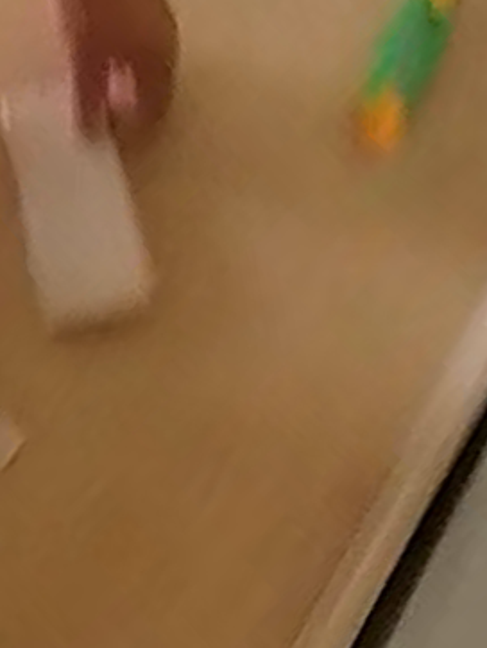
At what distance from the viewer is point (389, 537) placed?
61.3 centimetres

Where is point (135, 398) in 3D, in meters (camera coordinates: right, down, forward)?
(-0.069, 0.047, 0.647)

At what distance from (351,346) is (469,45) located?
0.326 meters

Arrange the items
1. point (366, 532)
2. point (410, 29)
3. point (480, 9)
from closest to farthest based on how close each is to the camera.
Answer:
point (366, 532) < point (410, 29) < point (480, 9)

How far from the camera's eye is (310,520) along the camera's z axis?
62.5 cm

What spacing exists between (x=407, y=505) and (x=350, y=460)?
0.043 metres

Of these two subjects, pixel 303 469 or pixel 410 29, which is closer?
pixel 303 469

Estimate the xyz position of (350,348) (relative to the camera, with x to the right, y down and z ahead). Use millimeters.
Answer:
(68, 15, 668)

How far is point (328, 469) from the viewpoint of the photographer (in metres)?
0.639

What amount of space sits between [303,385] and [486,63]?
34.7cm

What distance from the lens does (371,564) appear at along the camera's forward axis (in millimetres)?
607

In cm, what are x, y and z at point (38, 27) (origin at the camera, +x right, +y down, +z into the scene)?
(-14.8, -21.4, 71.3)

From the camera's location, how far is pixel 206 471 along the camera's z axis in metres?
0.635

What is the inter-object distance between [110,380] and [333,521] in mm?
161

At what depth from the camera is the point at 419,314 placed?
2.171ft

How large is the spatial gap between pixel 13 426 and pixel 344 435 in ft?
0.669

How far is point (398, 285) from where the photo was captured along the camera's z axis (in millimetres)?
674

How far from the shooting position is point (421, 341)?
0.656m

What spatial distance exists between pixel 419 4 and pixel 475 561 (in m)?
0.389

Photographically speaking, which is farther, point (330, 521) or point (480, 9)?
point (480, 9)

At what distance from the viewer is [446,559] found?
742 millimetres

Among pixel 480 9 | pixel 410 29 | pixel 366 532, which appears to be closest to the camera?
pixel 366 532

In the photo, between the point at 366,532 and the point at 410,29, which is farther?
the point at 410,29
